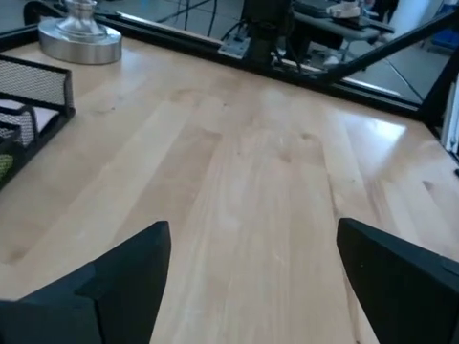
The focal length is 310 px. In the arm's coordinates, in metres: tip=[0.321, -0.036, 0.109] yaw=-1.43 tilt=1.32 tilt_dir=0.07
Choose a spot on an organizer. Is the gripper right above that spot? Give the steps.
Organizer: at (13, 92)
Spot straight below the gripper: below the image
Error right in the image ≈ -0.222 m
Error up in the image ≈ 0.246 m
Image right, in the arm's axes = (cos(yaw), sin(yaw)) = (cos(-1.43), sin(-1.43)) = (0.140, -0.990)
Image up, in the arm's axes = (-sin(yaw), cos(yaw)) = (0.990, 0.140)
Move = error right · image right + error up · image up = -0.222 · (0.140, -0.990) + 0.246 · (0.990, 0.140) = (0.212, 0.254) m
New position = tip + move = (0.321, -0.036) + (0.212, 0.254) = (0.533, 0.218) m
Distance to move = √(0.212² + 0.254²) = 0.331 m
Lined up (within 0.02 m)? 0.331 ≥ 0.02, so no
